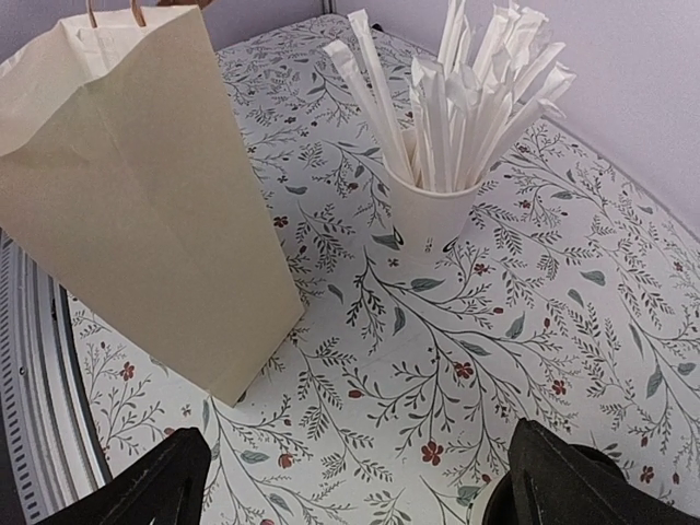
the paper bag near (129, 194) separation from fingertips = 5 inches
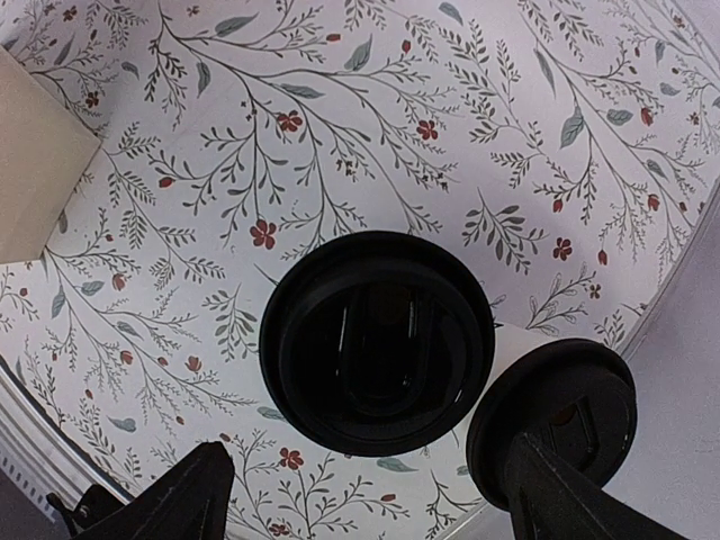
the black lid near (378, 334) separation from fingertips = 2 inches
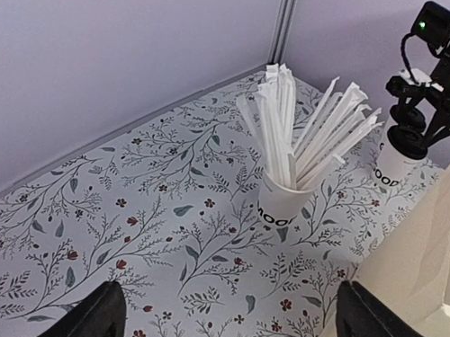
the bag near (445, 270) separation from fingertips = 6 inches
